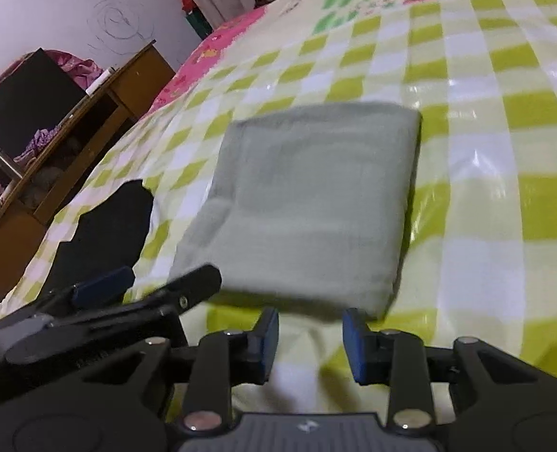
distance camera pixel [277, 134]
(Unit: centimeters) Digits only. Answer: 34.2
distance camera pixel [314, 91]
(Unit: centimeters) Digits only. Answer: 45.4
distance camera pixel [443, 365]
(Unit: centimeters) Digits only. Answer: 8.0
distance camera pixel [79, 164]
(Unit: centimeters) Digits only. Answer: 123.8
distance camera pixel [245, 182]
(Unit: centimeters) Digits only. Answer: 32.6
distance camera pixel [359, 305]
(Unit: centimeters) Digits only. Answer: 20.1
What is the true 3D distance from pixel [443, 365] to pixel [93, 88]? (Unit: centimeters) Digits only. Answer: 179.8
